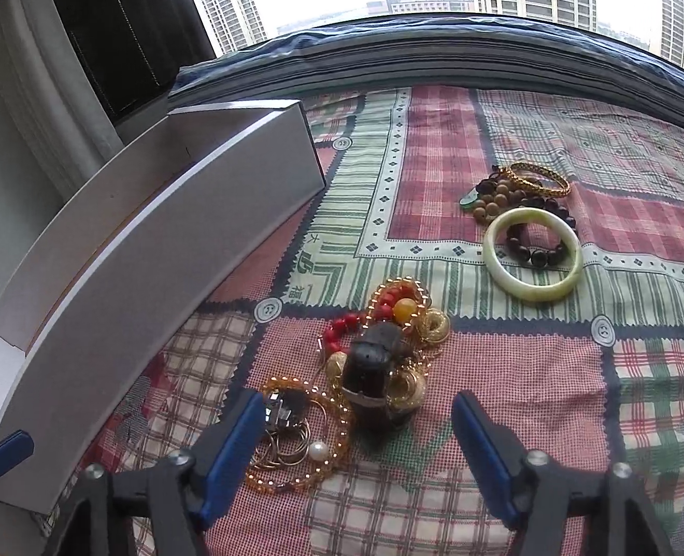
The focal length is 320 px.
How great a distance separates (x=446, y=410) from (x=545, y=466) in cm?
10.8

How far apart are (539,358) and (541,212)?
11.7 cm

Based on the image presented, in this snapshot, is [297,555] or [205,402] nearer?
[297,555]

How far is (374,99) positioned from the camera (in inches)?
17.21

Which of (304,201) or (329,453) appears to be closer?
(329,453)

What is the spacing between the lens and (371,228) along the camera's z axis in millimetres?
269

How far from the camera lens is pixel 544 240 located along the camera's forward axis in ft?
0.713

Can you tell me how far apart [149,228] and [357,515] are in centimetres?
22.9

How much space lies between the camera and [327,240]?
10.64 inches

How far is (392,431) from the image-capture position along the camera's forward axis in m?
0.161

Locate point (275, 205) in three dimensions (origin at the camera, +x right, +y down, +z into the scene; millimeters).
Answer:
(-62, -68, 289)

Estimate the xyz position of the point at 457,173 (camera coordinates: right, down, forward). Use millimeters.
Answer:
(114, -107, 294)

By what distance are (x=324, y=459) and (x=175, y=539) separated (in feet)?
0.427

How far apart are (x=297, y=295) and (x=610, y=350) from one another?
23.1cm

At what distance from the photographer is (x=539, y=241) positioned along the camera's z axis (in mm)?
218

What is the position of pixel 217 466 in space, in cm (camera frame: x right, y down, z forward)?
(-3.3, 4.8, 6.8)

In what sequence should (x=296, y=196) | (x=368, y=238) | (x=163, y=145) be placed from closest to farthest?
(x=368, y=238)
(x=296, y=196)
(x=163, y=145)

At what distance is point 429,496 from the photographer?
13.5 cm

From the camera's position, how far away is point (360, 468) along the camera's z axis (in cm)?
15.4

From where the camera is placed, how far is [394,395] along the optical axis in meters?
0.162

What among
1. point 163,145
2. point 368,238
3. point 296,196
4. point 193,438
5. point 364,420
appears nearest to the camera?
point 364,420
